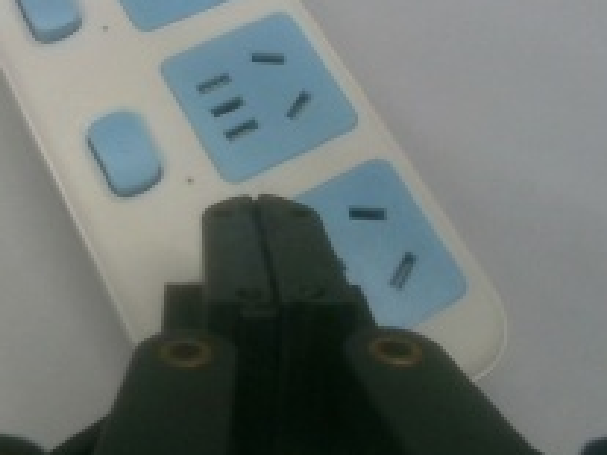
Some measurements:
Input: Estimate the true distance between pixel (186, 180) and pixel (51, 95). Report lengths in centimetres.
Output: 3.5
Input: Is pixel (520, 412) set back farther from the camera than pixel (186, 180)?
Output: Yes
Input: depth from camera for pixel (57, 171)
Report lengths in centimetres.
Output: 12.6
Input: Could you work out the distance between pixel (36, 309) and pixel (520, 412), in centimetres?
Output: 11.7
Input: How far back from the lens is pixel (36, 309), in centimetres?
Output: 14.5
